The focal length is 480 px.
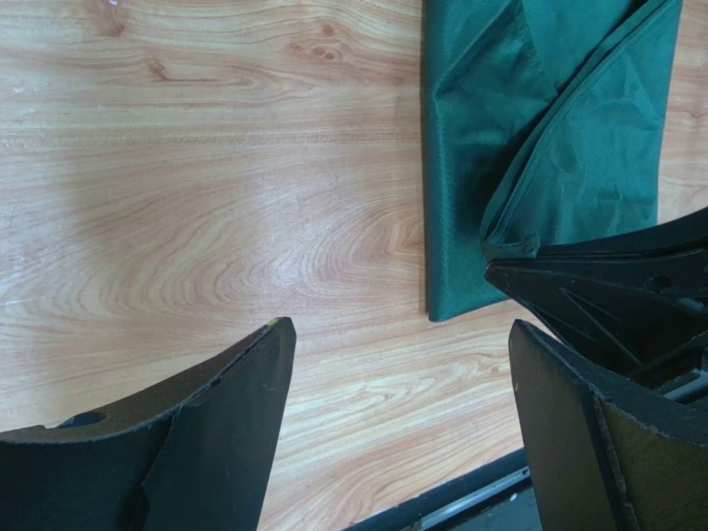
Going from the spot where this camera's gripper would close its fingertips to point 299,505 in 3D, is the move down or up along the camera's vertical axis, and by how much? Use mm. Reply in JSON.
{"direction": "down", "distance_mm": 116}

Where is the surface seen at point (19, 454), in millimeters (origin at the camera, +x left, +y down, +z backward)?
(30, 17, -46)

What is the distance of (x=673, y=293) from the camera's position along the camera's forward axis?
0.539ft

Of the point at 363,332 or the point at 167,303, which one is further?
the point at 363,332

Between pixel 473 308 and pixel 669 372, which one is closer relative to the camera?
pixel 669 372

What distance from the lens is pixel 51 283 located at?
200mm

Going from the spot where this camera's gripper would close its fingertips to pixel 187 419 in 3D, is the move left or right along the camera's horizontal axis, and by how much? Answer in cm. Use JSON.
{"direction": "left", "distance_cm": 4.1}

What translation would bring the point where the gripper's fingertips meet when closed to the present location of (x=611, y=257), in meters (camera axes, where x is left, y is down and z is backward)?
(-0.097, -0.024, -0.049)

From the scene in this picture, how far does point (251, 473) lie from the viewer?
0.11 metres

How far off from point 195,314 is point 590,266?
0.18m

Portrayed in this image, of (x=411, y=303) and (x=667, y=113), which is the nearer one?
(x=411, y=303)

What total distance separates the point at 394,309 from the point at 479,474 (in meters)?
0.16

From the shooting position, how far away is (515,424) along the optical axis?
34.6cm

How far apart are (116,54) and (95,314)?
0.342 ft

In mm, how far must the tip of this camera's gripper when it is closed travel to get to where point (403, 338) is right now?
138

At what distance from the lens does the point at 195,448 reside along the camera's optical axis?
0.266ft

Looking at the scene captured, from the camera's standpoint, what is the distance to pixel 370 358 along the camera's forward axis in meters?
0.28

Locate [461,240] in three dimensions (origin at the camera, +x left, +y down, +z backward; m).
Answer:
(-0.064, -0.015, -0.278)

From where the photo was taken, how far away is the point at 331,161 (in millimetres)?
242

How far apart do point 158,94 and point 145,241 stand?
0.199 feet

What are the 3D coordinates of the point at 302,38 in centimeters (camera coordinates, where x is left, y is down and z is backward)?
(2.3, -10.4, -22.4)

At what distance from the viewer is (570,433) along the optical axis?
8.9 cm

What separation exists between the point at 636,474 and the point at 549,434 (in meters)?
0.04

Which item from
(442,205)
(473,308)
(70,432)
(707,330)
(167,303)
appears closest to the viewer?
(70,432)

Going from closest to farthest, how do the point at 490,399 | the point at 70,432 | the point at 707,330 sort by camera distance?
the point at 70,432 < the point at 707,330 < the point at 490,399

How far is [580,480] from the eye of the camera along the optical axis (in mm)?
84

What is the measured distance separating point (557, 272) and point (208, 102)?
0.17 m
